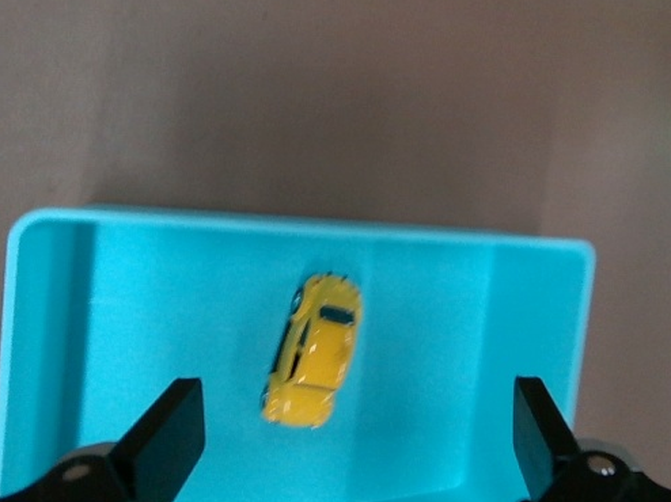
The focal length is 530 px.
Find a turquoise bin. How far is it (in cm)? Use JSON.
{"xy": [158, 307], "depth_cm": 33.4}
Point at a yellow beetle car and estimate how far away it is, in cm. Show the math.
Location: (313, 348)
Edges: (291, 426), (341, 275)
Size in the image = sqrt((341 - 291)^2 + (426 - 275)^2) = 159 px
Real size ≈ 10.3 cm
Depth = focal length * real size / size in the image = 530 * 10.3 / 159 = 34.3 cm
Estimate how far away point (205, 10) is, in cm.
33.2
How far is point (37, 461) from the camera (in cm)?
28.2
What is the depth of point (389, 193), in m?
0.391
